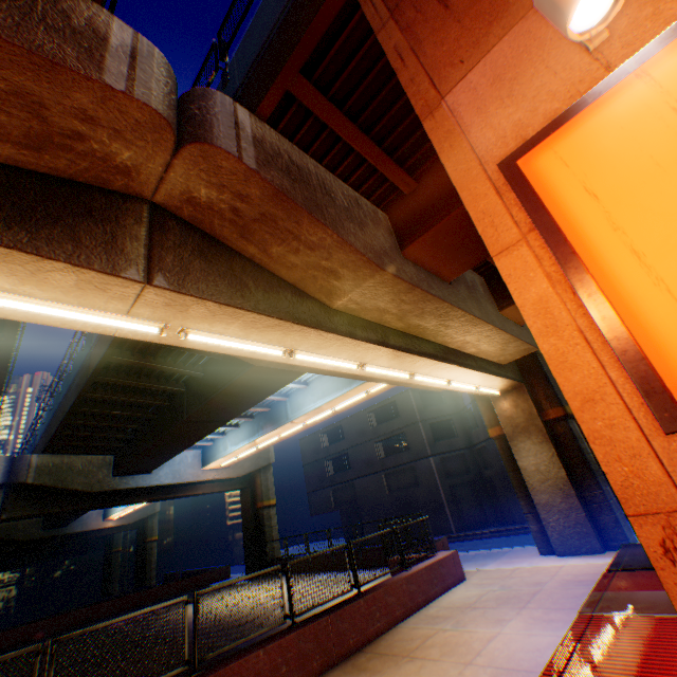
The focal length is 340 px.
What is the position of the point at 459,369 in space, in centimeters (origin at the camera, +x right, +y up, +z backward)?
(384, -99, -1073)

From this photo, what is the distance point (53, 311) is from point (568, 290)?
5590 millimetres

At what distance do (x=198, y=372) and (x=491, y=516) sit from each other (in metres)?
25.3

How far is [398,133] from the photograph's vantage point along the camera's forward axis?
6.58 m

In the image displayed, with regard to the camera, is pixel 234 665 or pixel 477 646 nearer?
pixel 234 665

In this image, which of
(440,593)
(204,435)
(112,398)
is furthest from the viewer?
(204,435)

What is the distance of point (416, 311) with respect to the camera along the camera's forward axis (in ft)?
26.3

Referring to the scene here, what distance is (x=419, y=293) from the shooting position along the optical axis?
288 inches

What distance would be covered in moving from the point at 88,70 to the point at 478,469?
31.5 m

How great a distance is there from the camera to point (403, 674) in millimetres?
6648

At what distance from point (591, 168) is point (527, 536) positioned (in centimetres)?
2317

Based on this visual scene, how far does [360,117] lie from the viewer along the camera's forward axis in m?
6.26

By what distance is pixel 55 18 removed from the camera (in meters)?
3.55

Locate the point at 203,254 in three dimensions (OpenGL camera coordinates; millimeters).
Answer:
(-2143, 1336, -5379)

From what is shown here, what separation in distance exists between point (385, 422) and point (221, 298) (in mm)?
29327

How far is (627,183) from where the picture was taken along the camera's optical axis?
1594mm

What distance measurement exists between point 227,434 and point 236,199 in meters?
19.8

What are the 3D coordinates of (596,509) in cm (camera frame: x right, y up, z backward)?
(918, -609, -1207)

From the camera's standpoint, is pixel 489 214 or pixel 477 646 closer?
pixel 489 214

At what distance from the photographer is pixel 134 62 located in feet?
13.5

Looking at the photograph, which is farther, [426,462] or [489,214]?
[426,462]

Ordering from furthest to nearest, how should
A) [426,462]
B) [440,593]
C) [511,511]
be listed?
[426,462] > [511,511] > [440,593]

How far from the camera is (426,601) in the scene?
34.3 ft
